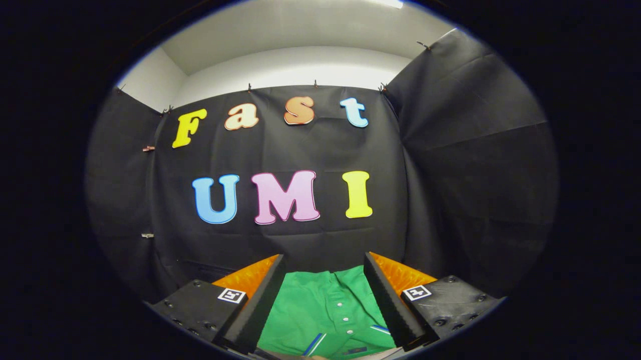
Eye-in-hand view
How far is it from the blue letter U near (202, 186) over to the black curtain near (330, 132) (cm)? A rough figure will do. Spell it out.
eighty-nine centimetres

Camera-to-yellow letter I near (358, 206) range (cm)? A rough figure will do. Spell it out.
ninety-two centimetres

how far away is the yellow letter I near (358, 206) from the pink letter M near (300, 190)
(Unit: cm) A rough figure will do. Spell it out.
thirty-five centimetres

